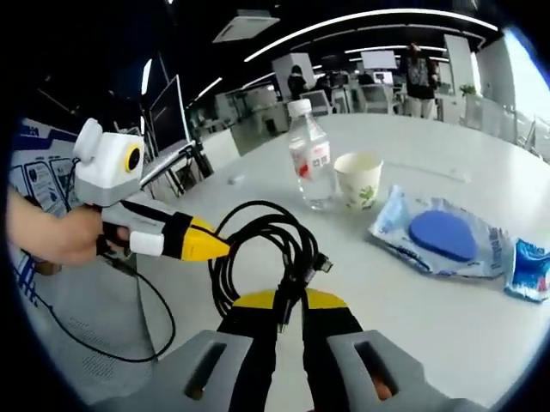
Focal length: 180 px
In three-dimensional space, how far apart are point (376, 207) and point (279, 87)? Roughly is fine.
Answer: That's roughly 194 inches.
Tell me the distance from the viewpoint to point (284, 269). Roughly is fine.
Answer: About 9 inches from the camera.
What is the distance between the camera and point (359, 120)? Roughly is fine.
Answer: Roughly 29 inches from the viewpoint.
distance camera point (213, 99)
Roughly is fine.
Answer: 155 inches, roughly.
For this image, is point (279, 87) less than 90 inches away from the camera?
Answer: No.
Depth to point (350, 203), please. Roughly is fine.
Answer: Around 10 inches.
Point (141, 268) from point (213, 99), distance? Roughly is fine.
Answer: Roughly 199 inches in a straight line.
